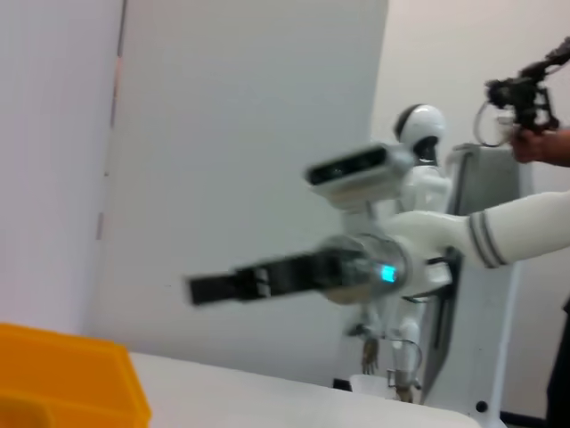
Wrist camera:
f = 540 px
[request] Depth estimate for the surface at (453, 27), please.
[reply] About 278.5 cm.
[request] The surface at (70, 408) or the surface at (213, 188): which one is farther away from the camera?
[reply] The surface at (213, 188).
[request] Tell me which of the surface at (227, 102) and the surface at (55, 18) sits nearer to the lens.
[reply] The surface at (55, 18).
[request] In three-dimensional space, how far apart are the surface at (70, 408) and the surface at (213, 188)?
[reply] About 44.1 cm.
